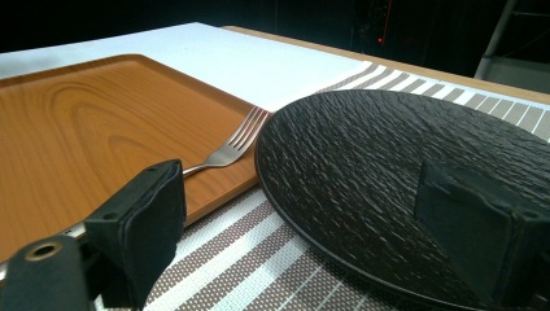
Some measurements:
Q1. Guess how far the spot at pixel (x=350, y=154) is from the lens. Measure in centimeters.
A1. Roughly 20.9 centimeters.

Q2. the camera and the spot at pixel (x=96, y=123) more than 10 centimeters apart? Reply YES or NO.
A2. YES

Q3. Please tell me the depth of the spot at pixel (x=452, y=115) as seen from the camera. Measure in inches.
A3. Its depth is about 9.5 inches.

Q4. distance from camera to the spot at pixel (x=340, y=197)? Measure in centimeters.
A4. Close to 17.1 centimeters.

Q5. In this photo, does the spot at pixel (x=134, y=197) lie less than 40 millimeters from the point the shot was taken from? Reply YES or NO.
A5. NO

